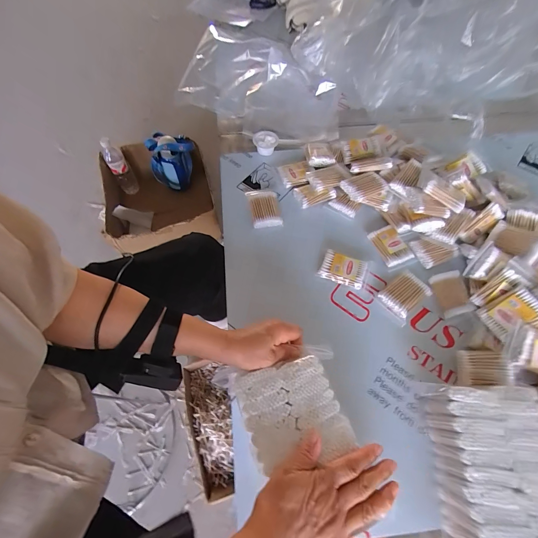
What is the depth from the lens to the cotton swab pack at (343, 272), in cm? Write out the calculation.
Opposite edges: (322, 261), (366, 277)
Physical size across the view: about 8.2 cm
Size in the image = sqrt((366 - 322)^2 + (277 - 261)^2) = 47 px
Focal length: about 290 px
Depth = focal length * physical size / size in the image = 290 * 8.2 / 47 = 50.6 cm
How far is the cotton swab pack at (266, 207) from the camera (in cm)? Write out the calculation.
Opposite edges: (260, 190), (268, 227)
Physical size across the view: about 7.5 cm
Size in the image = sqrt((268 - 260)^2 + (227 - 190)^2) = 38 px
Depth = focal length * physical size / size in the image = 290 * 7.5 / 38 = 57.2 cm
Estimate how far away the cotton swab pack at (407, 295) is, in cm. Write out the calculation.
Opposite edges: (419, 279), (389, 311)
Physical size across the view: about 7.4 cm
Size in the image = sqrt((419 - 389)^2 + (311 - 279)^2) = 44 px
Depth = focal length * physical size / size in the image = 290 * 7.4 / 44 = 48.8 cm
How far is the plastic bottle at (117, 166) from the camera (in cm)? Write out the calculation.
Opposite edges: (101, 138), (135, 193)
Physical size across the view: about 23.8 cm
Size in the image = sqrt((135 - 101)^2 + (193 - 138)^2) = 65 px
Depth = focal length * physical size / size in the image = 290 * 23.8 / 65 = 106.2 cm
